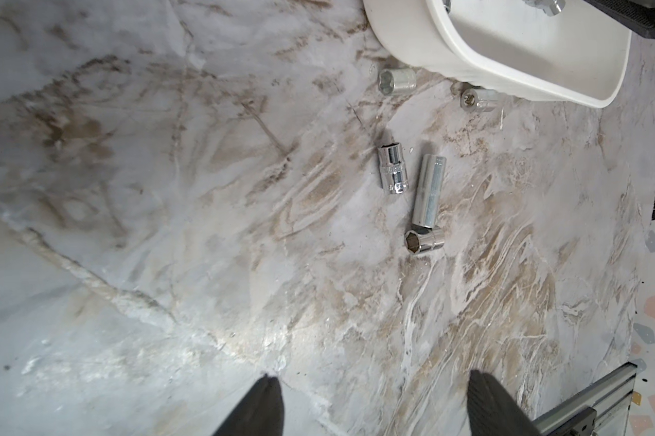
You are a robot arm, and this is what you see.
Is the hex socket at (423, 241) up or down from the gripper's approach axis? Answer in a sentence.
It's down in the gripper's frame.

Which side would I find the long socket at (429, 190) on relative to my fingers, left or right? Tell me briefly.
Hmm, right.

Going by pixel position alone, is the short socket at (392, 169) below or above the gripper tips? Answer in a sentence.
In the image, the short socket at (392, 169) is above the gripper tips.

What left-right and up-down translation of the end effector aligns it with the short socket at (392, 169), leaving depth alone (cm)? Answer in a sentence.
You'd go 1 centimetre right and 0 centimetres up.

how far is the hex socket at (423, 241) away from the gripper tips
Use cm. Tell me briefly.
17 centimetres away.

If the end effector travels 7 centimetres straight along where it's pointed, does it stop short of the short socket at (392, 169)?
yep

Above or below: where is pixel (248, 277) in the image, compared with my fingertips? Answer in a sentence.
Pixel (248, 277) appears above the fingertips in the image.

